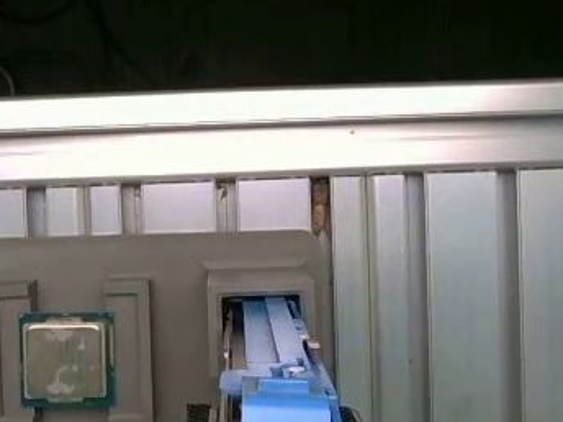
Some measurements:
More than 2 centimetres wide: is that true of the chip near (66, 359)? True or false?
True

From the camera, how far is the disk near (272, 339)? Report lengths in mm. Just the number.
187

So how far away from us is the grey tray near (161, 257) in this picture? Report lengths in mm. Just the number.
264

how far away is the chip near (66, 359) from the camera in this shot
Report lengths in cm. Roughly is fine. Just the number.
25

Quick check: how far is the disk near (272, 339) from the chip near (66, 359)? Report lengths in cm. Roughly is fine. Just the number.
10

